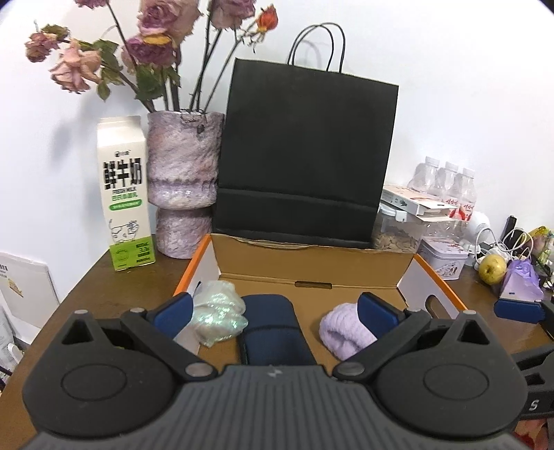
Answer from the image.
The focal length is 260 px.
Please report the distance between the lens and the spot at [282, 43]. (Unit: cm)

approx. 38.4 centimeters

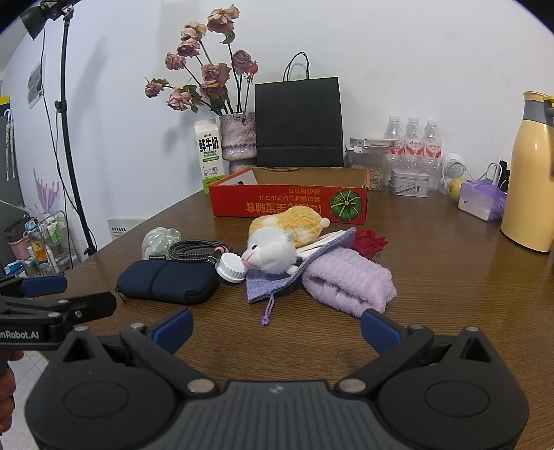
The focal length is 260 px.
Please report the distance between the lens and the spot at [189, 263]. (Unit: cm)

approx. 31.1 centimeters

